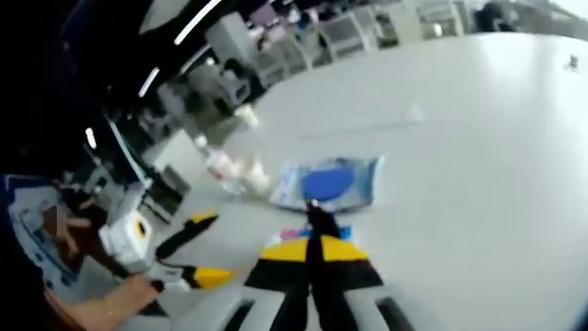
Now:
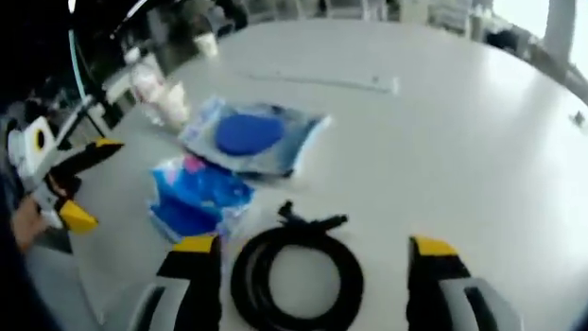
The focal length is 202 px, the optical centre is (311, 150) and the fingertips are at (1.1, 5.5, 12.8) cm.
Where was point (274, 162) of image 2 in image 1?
[356, 197]
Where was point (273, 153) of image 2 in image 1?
[353, 191]
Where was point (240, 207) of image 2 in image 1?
[348, 236]
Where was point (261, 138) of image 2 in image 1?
[340, 184]
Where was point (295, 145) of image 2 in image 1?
[367, 181]
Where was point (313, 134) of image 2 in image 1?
[377, 171]
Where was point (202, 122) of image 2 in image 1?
[286, 184]
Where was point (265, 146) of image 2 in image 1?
[345, 188]
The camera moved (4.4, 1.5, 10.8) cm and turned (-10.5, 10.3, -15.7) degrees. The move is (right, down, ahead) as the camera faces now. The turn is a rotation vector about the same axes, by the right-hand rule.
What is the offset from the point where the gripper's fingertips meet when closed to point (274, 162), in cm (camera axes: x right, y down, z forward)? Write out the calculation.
In image 1: (356, 197)
Lens distortion: too large to triangulate
Depth by eye ≈ 22.2 cm
Right of the camera = (x − centre x) × depth ÷ focal length = (274 − 311) × 22.2 ÷ 202 = -4.1 cm
Down from the camera = (y − centre y) × depth ÷ focal length = (162 − 150) × 22.2 ÷ 202 = 1.3 cm
Offset = (right, down, depth) − fingertips = (-4.1, 1.3, 22.2) − (1.1, 5.5, 12.8) = (-5.2, -4.2, 9.4) cm
Would closing now pinch that exact spot? no
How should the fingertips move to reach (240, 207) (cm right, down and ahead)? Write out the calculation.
In image 1: (348, 236)
Lens distortion: too large to triangulate
Depth by eye ≈ 18.5 cm
Right of the camera ≈ -7.0 cm
Down from the camera ≈ 5.6 cm
Offset = (right, down, depth) − fingertips = (-7.0, 5.6, 18.5) − (1.1, 5.5, 12.8) = (-8.1, 0.1, 5.7) cm
Would closing now pinch that exact spot? no
